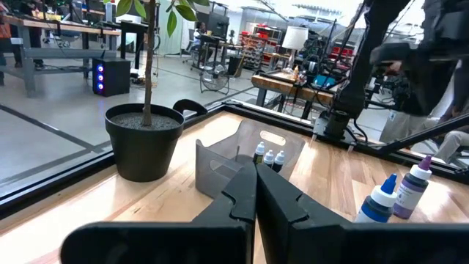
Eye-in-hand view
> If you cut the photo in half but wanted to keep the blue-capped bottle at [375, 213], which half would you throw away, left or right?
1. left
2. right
1.
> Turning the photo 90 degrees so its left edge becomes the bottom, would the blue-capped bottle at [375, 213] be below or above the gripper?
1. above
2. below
1.
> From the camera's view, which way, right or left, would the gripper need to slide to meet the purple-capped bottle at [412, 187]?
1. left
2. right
2.
